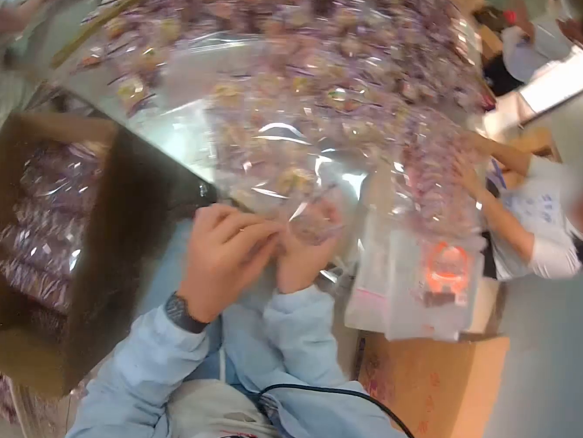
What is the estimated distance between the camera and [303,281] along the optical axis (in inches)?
14.45

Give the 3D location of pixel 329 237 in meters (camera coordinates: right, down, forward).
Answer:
(0.052, 0.024, 0.366)

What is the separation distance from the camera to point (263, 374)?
1.211ft

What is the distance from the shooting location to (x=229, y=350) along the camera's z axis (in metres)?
0.458

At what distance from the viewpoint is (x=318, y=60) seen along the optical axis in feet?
1.781

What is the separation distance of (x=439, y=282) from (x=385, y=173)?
0.991 feet

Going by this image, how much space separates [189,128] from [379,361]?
108.9 cm

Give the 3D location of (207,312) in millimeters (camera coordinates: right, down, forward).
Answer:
(-93, 104, 276)

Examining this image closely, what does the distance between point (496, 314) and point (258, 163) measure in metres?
2.271

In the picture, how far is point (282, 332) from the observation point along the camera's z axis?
0.340m

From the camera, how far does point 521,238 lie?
0.582 m

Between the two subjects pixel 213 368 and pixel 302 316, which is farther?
pixel 213 368

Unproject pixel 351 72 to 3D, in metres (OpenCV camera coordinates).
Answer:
(0.149, -0.357, 0.575)

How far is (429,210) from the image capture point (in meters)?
0.568

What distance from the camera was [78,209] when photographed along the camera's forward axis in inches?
19.61

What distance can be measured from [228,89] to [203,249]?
1.134ft

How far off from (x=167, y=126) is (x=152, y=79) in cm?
10.5

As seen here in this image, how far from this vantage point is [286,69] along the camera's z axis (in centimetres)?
54.0

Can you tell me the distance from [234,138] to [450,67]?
40.16 inches
